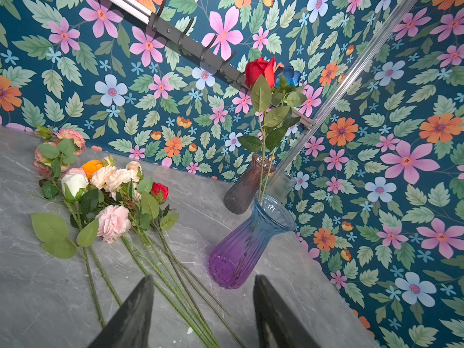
Gust hitting the pink peony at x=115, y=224 on its centre-facing side: would it move left or right in the photo?
left
If the pink peony were moved halfway toward the vase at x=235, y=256, would it then be left of the vase in the camera's view?
yes
